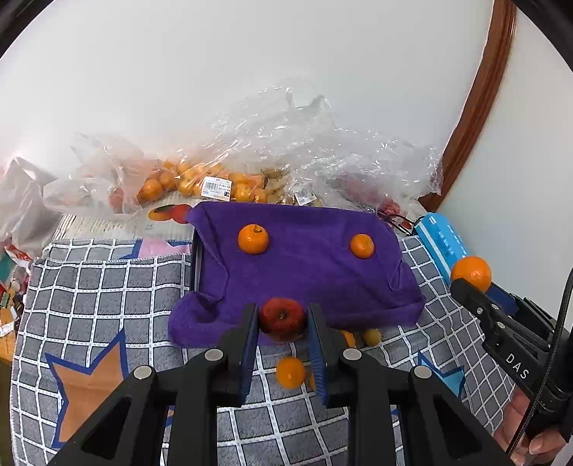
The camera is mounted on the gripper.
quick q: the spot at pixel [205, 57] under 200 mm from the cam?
No
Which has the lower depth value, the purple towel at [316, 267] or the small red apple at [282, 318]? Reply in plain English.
Between the purple towel at [316, 267] and the small red apple at [282, 318], the one more in the foreground is the small red apple.
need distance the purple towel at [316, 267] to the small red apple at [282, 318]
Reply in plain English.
The real-world distance between the purple towel at [316, 267] and the small red apple at [282, 318] is approximately 249 mm.
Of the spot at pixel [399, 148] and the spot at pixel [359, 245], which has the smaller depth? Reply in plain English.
Between the spot at pixel [399, 148] and the spot at pixel [359, 245], the one that comes first in depth is the spot at pixel [399, 148].
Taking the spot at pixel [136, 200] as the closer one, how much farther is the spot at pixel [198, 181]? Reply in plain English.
The difference in camera distance, the spot at pixel [198, 181] minus the spot at pixel [136, 200], is 97 mm.
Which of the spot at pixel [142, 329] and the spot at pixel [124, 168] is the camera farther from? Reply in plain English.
For the spot at pixel [142, 329] versus the spot at pixel [124, 168], the deeper object is the spot at pixel [124, 168].
